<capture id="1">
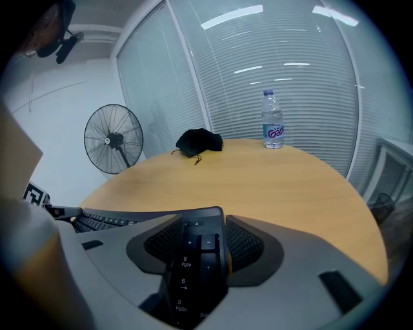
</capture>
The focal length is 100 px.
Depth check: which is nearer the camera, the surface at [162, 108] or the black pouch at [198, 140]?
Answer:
the black pouch at [198, 140]
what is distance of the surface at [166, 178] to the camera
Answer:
11.2 inches
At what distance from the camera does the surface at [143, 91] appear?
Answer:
28.4 inches
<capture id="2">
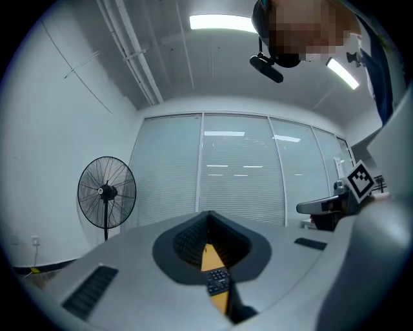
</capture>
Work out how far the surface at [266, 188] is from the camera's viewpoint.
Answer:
39.0 inches
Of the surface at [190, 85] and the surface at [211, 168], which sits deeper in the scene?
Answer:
the surface at [190, 85]
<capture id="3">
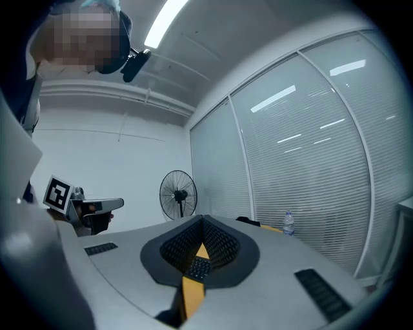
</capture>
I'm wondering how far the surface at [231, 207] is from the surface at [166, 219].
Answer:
38.9 inches
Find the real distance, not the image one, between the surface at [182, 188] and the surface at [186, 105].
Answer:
56.0 inches
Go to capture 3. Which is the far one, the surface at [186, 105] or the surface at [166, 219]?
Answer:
the surface at [186, 105]
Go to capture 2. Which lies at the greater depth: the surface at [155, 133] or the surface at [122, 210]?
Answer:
the surface at [155, 133]
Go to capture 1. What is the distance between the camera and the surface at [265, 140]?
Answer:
11.7 inches
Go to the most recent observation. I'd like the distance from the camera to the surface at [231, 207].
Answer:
41.0 inches
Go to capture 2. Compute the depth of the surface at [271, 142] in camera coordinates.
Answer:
44.9 inches
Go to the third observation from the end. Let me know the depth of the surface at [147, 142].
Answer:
41.1 inches
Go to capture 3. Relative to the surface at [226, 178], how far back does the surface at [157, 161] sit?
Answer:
13.3 inches
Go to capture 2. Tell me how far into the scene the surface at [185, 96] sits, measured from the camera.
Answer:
54.8 inches
